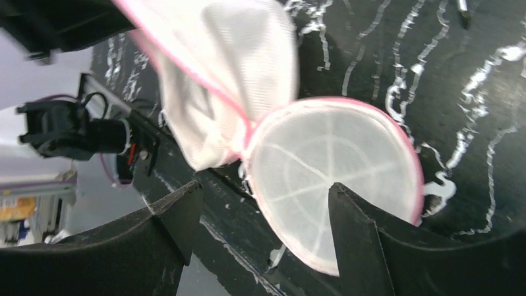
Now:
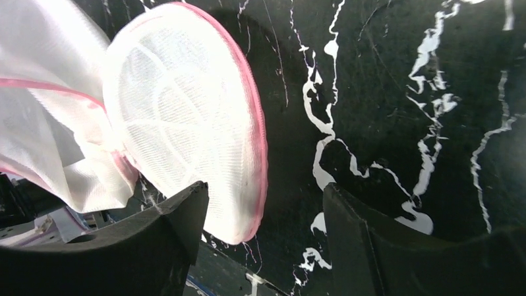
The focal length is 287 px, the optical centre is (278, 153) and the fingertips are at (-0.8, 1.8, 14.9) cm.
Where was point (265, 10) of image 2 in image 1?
[379, 39]
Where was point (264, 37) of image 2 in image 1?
[372, 55]
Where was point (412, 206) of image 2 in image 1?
[443, 175]
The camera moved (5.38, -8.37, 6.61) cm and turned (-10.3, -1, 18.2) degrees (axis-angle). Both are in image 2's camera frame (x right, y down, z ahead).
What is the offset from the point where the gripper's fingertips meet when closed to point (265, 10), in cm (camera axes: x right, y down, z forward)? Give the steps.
Same point in image 1: (379, 39)
Lens distortion: small
With the camera's turn undone = (379, 39) rotated by (10.3, 1, -18.2) degrees = (342, -57)
Disparity in x = 342 - 265 = 77 px
Pixels from centre = 342 - 278 = 64 px
Depth = (focal length * move right - pixels from centre * move ahead) / disparity = (287 * 5.38 - 64 * 6.61) / 77 = (1544.06 - 423.04) / 77 = 1121.02 / 77 = 14.6 cm
Right of the camera = (x - centre x) * depth / focal length = (265 - 278) * 14.6 / 287 = -0.7 cm
Down from the camera = (y - centre y) * depth / focal length = (10 - 153) * 14.6 / 287 = -7.3 cm
From the fingertips = (right, down, depth) - fingertips = (-0.7, -7.3, 14.6) - (-0.8, 1.8, 14.9) = (0.1, -9.1, -0.3) cm
If I closed now, would that point be between the fingertips? no
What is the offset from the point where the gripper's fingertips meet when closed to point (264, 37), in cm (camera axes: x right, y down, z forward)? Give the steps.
Same point in image 1: (372, 55)
Lens distortion: small
With the camera's turn undone = (372, 55) rotated by (10.3, 1, -18.2) degrees = (339, -36)
Disparity in x = 339 - 264 = 75 px
Pixels from centre = 339 - 278 = 61 px
Depth = (focal length * move right - pixels from centre * move ahead) / disparity = (287 * 5.38 - 61 * 6.61) / 75 = (1544.06 - 403.21) / 75 = 1140.85 / 75 = 15.2 cm
Right of the camera = (x - centre x) * depth / focal length = (264 - 278) * 15.2 / 287 = -0.7 cm
Down from the camera = (y - centre y) * depth / focal length = (37 - 153) * 15.2 / 287 = -6.1 cm
From the fingertips = (right, down, depth) - fingertips = (-0.7, -6.1, 15.2) - (-0.8, 1.8, 14.9) = (0.1, -7.9, 0.3) cm
If I closed now, would that point be between the fingertips? no
